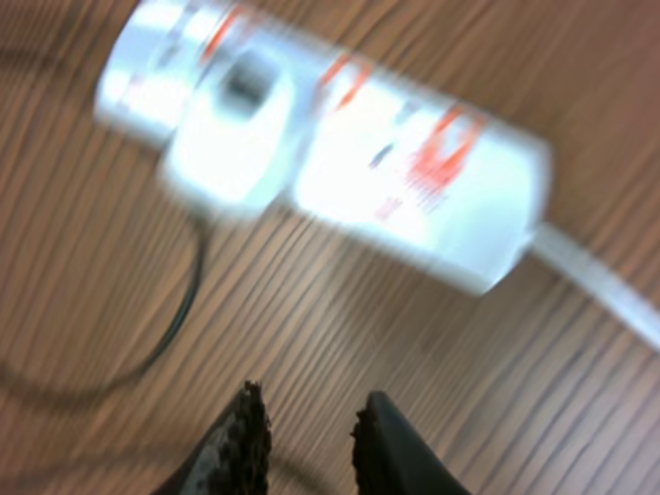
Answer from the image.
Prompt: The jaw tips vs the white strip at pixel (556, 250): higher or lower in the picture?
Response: Lower

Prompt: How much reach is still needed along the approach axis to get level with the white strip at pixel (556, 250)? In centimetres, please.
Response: 12.2 centimeters

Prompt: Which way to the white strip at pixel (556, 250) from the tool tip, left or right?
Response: Right

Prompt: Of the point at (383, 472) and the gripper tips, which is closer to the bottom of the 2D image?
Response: The point at (383, 472)

